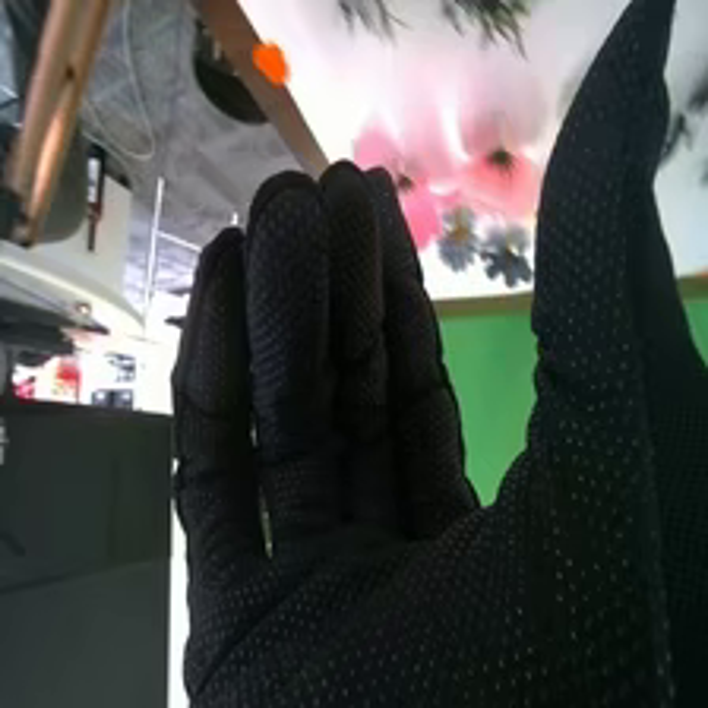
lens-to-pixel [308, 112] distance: 219 mm
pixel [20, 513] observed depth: 512 mm
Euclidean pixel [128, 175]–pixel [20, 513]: 1775 mm
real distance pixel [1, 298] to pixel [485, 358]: 1214 mm
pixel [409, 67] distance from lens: 193 mm
